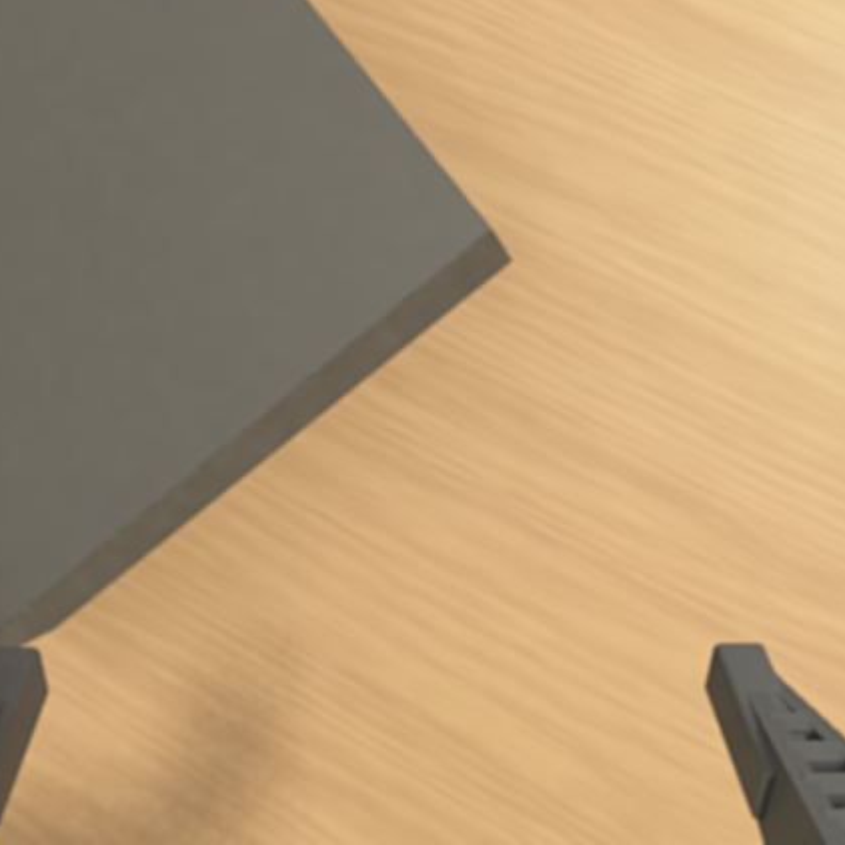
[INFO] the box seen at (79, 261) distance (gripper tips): 17.5 centimetres
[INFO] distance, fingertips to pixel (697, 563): 20.4 centimetres
